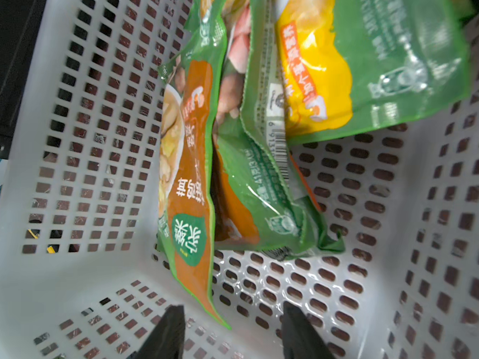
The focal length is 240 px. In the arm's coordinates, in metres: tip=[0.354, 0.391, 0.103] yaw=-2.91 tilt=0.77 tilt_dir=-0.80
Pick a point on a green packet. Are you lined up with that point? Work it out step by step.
Green packet: at (191, 74)
Going straight down, the gripper lands at: (285, 280)
Gap right in the image ≈ -0.024 m
Gap up in the image ≈ 0.105 m
Image right, in the arm's axes = (cos(yaw), sin(yaw)) = (cos(-2.91), sin(-2.91)) = (-0.973, -0.230)
Image up, in the arm's axes = (-sin(yaw), cos(yaw)) = (0.230, -0.973)
Move = gap right × image right + gap up × image up = -0.024 × (-0.973, -0.230) + 0.105 × (0.230, -0.973) = (0.048, -0.097) m
New position = tip + move = (0.354, 0.391) + (0.048, -0.097) = (0.402, 0.294) m
Length of the move = √(0.048² + (-0.097)²) = 0.108 m
Lined up (within 0.02 m)? 0.108 ≥ 0.02, so no
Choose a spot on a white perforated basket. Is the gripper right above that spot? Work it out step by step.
White perforated basket: at (442, 310)
Going straight down, the gripper lands at: (285, 280)
Gap right in the image ≈ 0.075 m
Gap up in the image ≈ 0.004 m
Image right, in the arm's axes = (cos(yaw), sin(yaw)) = (cos(-2.91), sin(-2.91)) = (-0.973, -0.230)
Image up, in the arm's axes = (-sin(yaw), cos(yaw)) = (0.230, -0.973)
Move = gap right × image right + gap up × image up = 0.075 × (-0.973, -0.230) + 0.004 × (0.230, -0.973) = (-0.072, -0.021) m
New position = tip + move = (0.354, 0.391) + (-0.072, -0.021) = (0.282, 0.370) m
Length of the move = √((-0.072)² + (-0.021)²) = 0.075 m
Lined up (within 0.02 m)? 0.075 ≥ 0.02, so no
